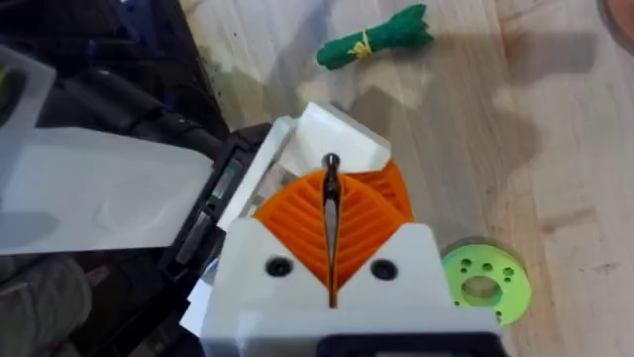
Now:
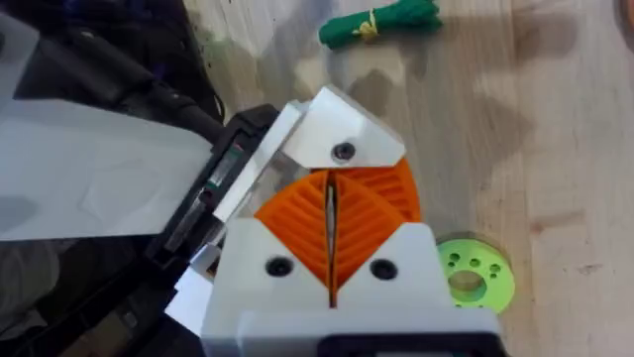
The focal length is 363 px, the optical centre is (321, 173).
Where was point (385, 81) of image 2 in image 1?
[383, 97]
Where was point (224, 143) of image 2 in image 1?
[223, 159]
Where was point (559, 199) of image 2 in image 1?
[566, 199]
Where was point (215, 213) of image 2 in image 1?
[219, 224]
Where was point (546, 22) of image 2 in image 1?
[532, 28]
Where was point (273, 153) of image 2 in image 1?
[269, 164]
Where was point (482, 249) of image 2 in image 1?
[494, 253]
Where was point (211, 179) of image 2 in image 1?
[214, 193]
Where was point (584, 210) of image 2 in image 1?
[594, 208]
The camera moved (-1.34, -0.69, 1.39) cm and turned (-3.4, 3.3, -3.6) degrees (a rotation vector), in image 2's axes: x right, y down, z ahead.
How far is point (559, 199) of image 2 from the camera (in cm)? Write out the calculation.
In image 1: (566, 199)
Lens distortion: small
Without the rotation = (566, 199) rotated by (3.4, -3.3, 3.6) degrees = (535, 191)
Disparity in x = 535 - 559 = -24 px
Pixels from centre = 535 - 321 = 214 px
Depth = (focal length * move right - pixels from centre * move ahead) / disparity = (363 * (-1.34) - 214 * 1.39) / (-24) = (-486.42 - 297.46) / (-24) = -783.88 / (-24) = 32.7 cm
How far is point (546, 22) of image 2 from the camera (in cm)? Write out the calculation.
In image 1: (532, 28)
Lens distortion: small
Without the rotation = (532, 28) rotated by (3.4, -3.3, 3.6) degrees = (519, 20)
Disparity in x = 519 - 546 = -27 px
Pixels from centre = 519 - 321 = 198 px
Depth = (focal length * move right - pixels from centre * move ahead) / disparity = (363 * (-1.34) - 198 * 1.39) / (-27) = (-486.42 - 275.22) / (-27) = -761.64 / (-27) = 28.2 cm
